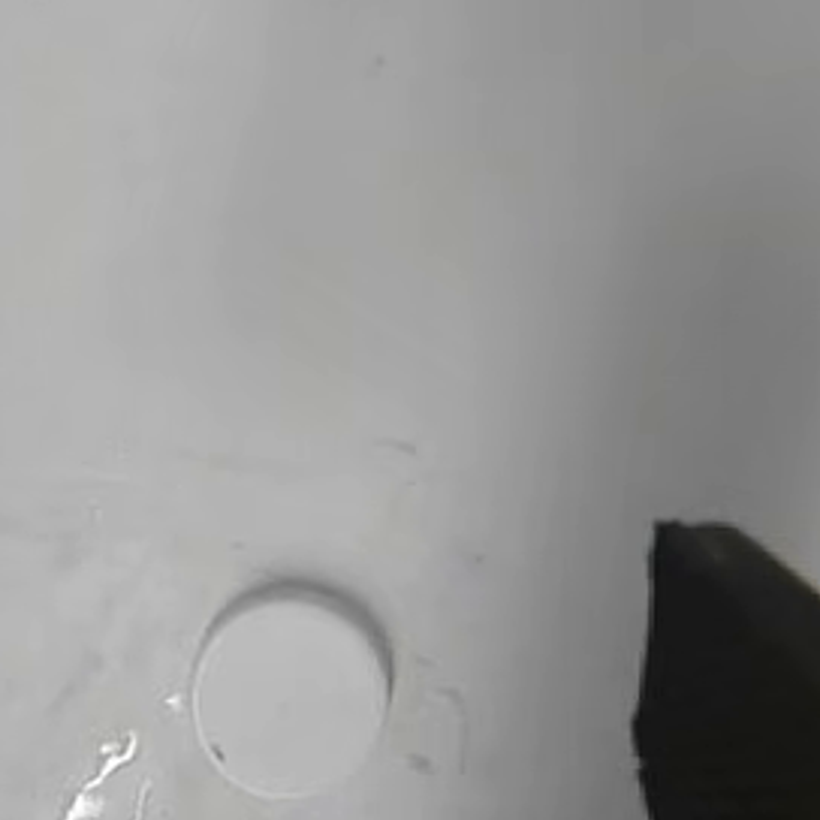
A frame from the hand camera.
Query: What would you say the width of the cap at column 293, row 691 is, in centimeters?
Result: About 3.9 cm.
